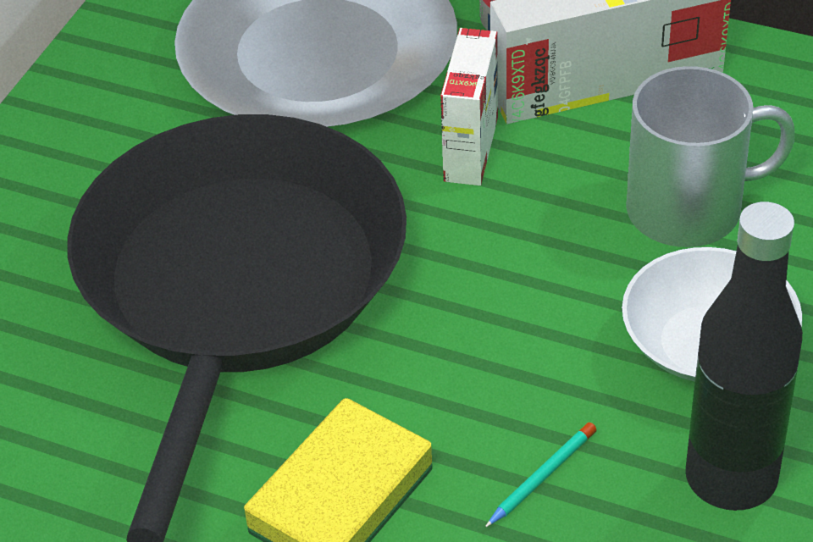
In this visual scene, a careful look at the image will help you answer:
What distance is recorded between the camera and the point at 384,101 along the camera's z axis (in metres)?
1.47

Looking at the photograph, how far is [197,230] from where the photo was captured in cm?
139.9

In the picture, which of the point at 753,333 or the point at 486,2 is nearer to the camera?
the point at 753,333

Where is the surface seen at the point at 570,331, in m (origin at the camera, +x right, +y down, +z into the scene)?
(0.114, 0.042, 1.322)

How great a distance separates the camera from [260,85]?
4.953ft

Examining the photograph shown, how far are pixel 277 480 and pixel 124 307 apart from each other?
0.21 metres

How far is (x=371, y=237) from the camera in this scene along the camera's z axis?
1381mm

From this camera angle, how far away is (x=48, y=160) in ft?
4.80

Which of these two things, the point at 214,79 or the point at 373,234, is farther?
the point at 214,79

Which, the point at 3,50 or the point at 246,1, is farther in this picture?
the point at 3,50

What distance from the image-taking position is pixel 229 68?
59.86 inches

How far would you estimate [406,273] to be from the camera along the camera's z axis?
53.80 inches

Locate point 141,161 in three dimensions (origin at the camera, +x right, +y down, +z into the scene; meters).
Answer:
(-0.196, -0.081, 1.407)

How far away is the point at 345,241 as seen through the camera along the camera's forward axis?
4.546ft

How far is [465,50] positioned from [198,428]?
368 millimetres

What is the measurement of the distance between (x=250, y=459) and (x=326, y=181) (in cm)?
25.4

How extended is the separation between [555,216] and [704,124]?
12.7 cm
